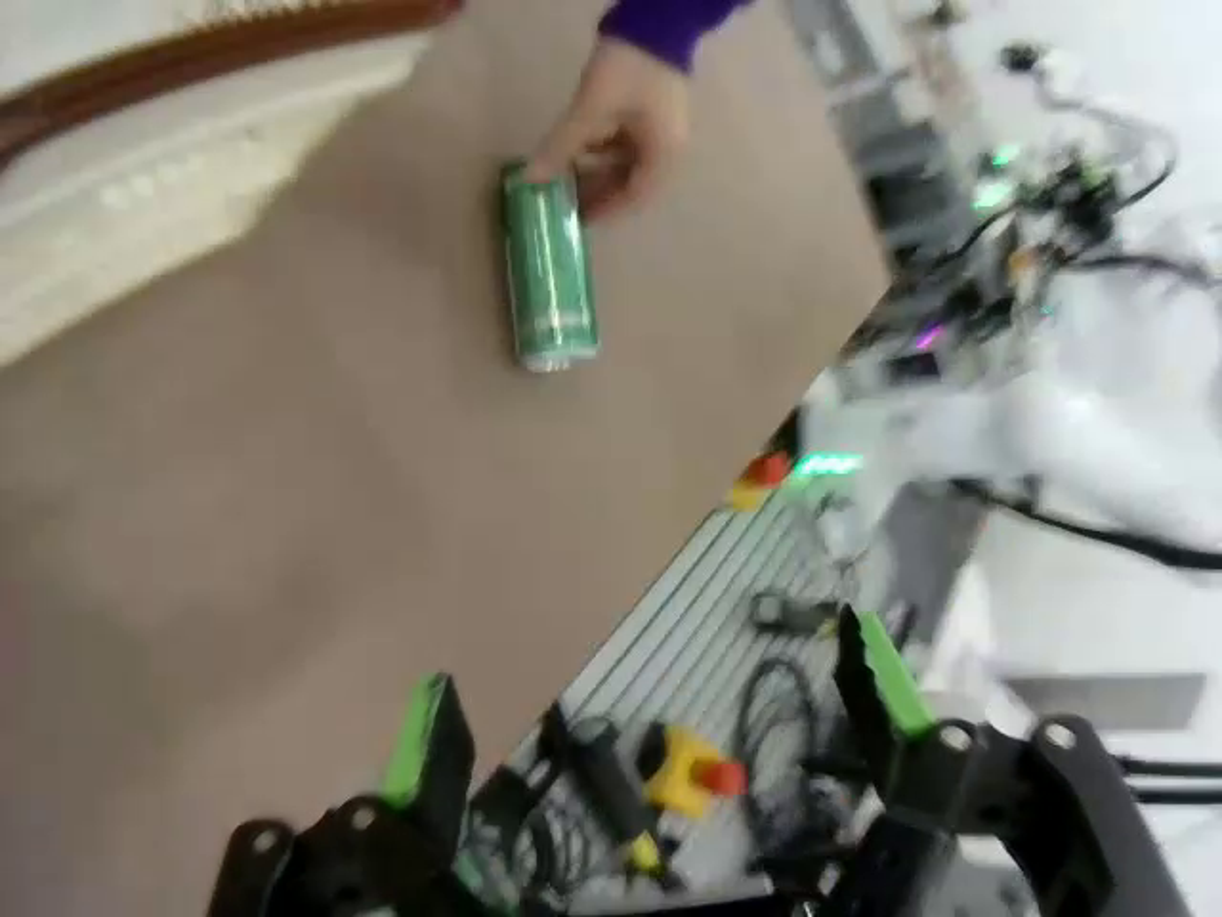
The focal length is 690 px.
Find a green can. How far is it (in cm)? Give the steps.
Location: (545, 237)
Edges: (538, 185), (561, 369)
Size in pixels = √((561 − 538)² + (369 − 185)²) = 185 px
Physical size ≈ 11.6 cm
Depth = focal length × physical size / size in pixels = 690 × 11.6 / 185 = 43.3 cm
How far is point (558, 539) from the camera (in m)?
0.451
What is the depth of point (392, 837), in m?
0.094
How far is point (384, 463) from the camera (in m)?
0.367
